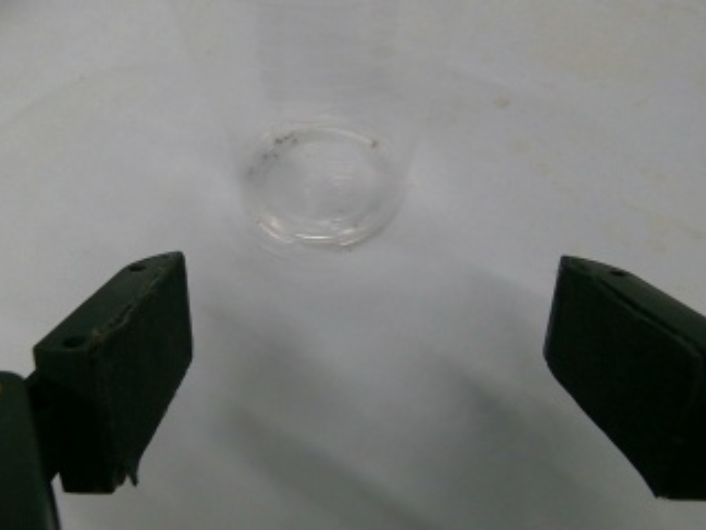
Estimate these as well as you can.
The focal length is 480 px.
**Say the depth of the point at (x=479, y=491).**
Around 107 millimetres.

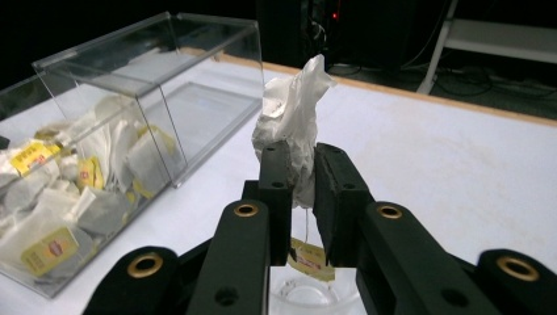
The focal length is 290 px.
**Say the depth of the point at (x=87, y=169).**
Around 247 millimetres.

